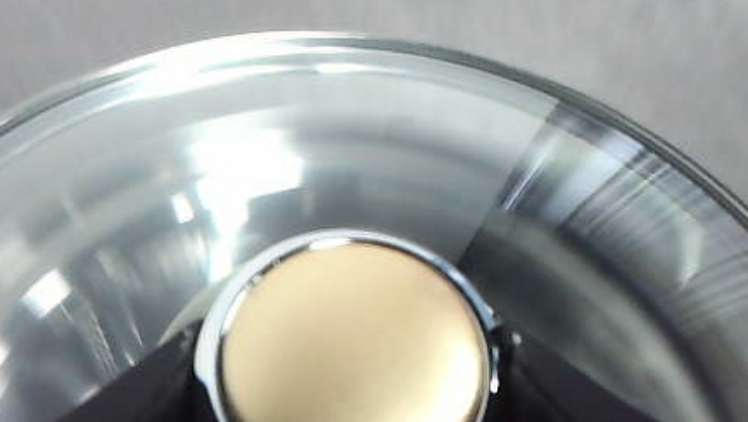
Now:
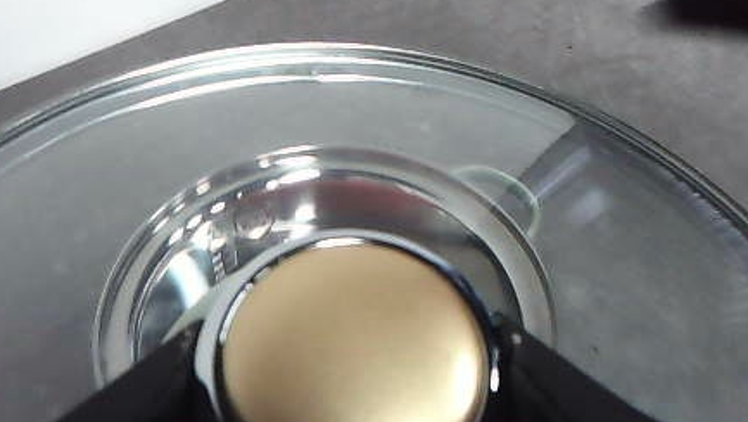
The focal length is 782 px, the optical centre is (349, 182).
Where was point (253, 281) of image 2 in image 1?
moved
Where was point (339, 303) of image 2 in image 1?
moved
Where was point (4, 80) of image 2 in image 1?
out of view
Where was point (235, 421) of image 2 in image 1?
moved
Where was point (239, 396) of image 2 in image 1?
moved
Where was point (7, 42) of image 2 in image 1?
out of view
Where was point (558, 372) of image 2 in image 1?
on the gripper
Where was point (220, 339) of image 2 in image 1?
moved
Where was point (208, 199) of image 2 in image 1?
out of view
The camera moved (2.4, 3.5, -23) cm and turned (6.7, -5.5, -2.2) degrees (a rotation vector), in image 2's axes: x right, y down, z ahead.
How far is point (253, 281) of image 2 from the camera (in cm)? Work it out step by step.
In image 1: it moved, so can't triangulate
Depth by eye: about 11.4 cm
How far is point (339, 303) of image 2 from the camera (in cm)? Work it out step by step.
In image 1: it moved, so can't triangulate
Depth by eye: about 11.0 cm
